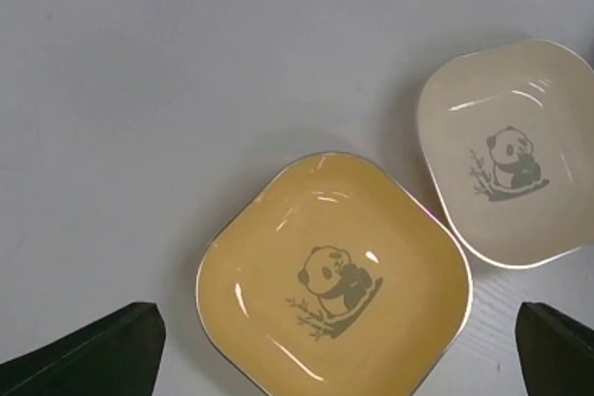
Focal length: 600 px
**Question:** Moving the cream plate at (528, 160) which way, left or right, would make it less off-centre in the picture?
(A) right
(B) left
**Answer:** B

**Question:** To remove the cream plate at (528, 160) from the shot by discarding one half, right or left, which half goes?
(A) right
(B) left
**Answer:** A

